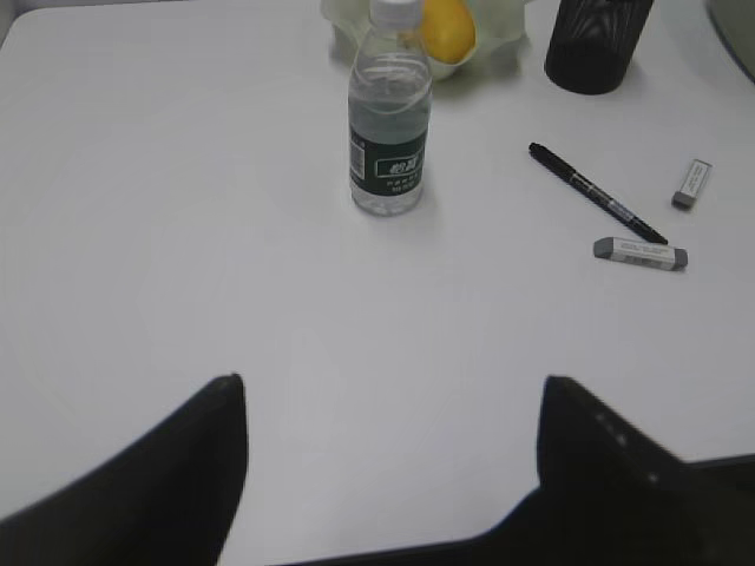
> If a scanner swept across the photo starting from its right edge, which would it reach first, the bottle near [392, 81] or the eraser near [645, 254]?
the eraser
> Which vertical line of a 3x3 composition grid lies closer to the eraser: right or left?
right
